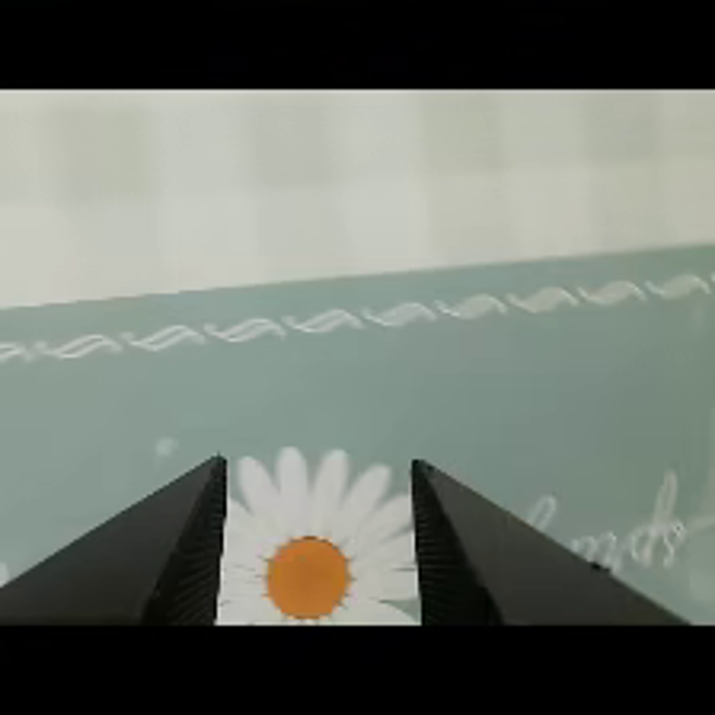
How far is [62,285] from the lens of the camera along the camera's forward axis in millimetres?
314

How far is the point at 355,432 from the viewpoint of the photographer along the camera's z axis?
0.343 meters

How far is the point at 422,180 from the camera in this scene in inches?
13.27

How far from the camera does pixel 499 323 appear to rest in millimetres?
351

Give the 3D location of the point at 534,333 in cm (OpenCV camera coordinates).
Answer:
(9.3, -1.7, 35.4)

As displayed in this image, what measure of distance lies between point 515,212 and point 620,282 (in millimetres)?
62

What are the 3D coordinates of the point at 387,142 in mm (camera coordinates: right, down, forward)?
(24, -99, 332)

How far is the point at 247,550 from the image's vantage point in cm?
33.8

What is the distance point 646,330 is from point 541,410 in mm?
64

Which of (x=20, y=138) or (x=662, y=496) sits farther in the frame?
(x=662, y=496)

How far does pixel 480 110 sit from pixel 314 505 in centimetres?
19.0

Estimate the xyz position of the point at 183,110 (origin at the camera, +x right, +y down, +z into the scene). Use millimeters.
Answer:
(-62, -107, 316)

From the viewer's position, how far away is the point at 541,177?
34.7 cm

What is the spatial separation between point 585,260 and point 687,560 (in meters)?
0.158

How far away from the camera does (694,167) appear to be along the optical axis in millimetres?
360

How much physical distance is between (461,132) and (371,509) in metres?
0.173

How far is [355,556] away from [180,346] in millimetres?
123

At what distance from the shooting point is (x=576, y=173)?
1.148ft

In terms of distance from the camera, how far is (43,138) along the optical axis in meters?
0.307
